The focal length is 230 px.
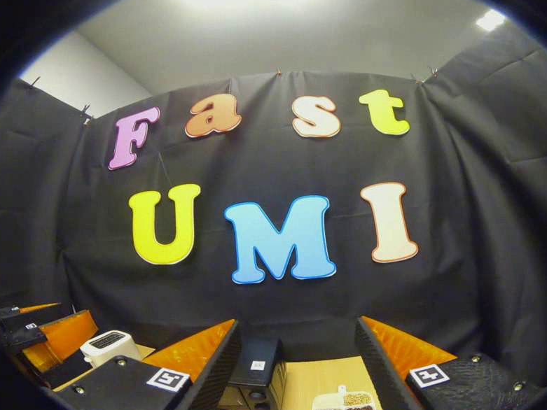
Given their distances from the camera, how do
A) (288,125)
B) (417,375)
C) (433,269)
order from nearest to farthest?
(417,375), (433,269), (288,125)

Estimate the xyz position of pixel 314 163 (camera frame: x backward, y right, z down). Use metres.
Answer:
(-0.744, 0.135, -0.163)

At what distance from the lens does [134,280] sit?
28.16 inches

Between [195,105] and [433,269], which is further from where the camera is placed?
[195,105]

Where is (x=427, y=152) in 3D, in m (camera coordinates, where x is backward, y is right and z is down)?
(-0.713, 0.594, -0.254)

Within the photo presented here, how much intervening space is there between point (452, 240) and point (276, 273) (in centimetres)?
65.1

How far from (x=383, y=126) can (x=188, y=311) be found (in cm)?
107.1

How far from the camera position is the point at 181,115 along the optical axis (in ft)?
2.757

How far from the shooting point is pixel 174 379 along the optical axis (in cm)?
5.6

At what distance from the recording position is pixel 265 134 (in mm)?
786

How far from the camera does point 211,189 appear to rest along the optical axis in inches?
29.77

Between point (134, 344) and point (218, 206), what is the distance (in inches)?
26.48

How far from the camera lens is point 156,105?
87.0cm

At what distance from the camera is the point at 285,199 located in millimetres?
725

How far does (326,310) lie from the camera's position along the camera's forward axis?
62.9cm

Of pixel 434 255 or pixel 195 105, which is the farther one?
pixel 195 105

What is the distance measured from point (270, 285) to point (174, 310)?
387mm

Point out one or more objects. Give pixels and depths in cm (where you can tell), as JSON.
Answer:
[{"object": "divided dish", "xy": [344, 409]}, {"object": "white toaster", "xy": [110, 347]}, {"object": "oven", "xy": [257, 385], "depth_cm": 30.5}]
